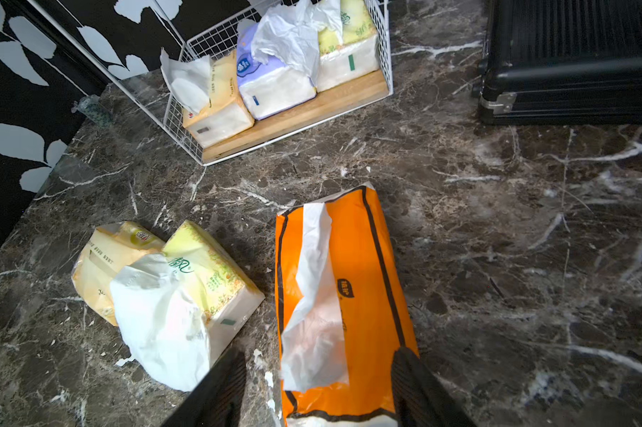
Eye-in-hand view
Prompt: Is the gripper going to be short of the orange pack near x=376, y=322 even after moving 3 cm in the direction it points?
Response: yes

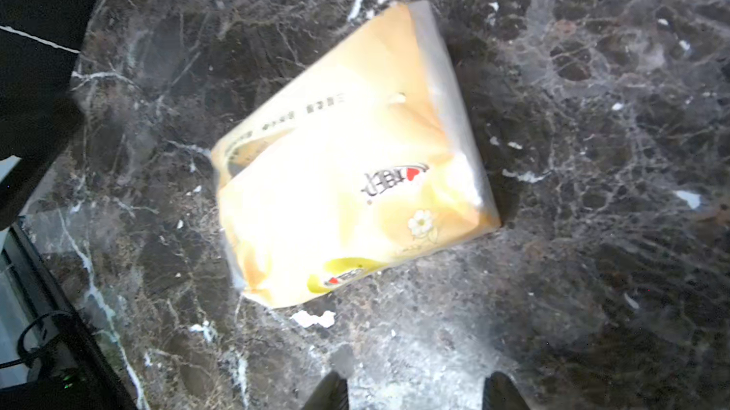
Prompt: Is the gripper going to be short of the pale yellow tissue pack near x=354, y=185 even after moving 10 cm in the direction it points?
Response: no

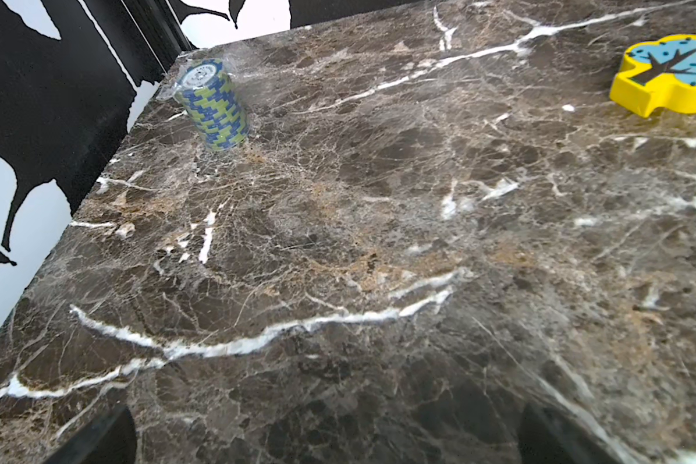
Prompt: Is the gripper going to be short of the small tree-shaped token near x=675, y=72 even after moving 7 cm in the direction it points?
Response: yes

